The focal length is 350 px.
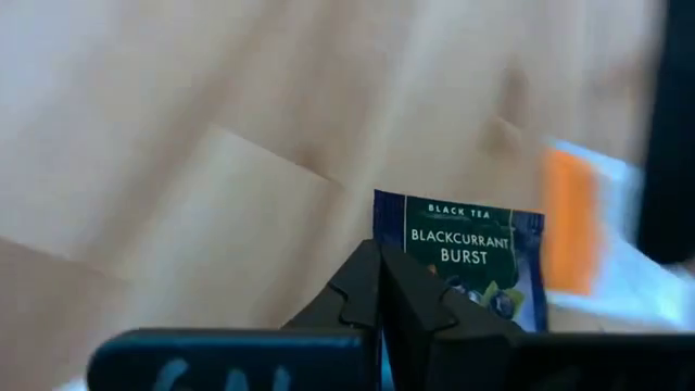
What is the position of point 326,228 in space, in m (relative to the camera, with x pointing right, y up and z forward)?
(-0.007, -0.009, 0.104)

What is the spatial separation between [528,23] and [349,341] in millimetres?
170

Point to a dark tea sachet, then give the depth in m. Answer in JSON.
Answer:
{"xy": [471, 255], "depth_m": 0.119}

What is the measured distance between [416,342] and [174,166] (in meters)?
0.076

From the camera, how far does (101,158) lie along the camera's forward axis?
3.53 inches

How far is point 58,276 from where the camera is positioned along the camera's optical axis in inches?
3.20

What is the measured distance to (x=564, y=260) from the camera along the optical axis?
0.425ft

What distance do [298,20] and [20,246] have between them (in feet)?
0.325

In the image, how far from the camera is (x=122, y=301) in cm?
8.4

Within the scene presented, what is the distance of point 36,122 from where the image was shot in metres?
0.087

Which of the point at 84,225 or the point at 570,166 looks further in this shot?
the point at 570,166

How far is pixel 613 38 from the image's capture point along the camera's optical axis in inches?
6.74

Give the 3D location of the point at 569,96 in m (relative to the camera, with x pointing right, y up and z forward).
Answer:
(0.095, 0.044, 0.151)

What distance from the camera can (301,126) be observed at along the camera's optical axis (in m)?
0.109

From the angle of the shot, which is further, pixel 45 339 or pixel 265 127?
pixel 265 127

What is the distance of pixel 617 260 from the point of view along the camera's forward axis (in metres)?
0.137

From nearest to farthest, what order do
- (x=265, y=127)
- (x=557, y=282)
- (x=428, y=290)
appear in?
(x=428, y=290) < (x=265, y=127) < (x=557, y=282)

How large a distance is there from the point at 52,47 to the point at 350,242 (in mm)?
96
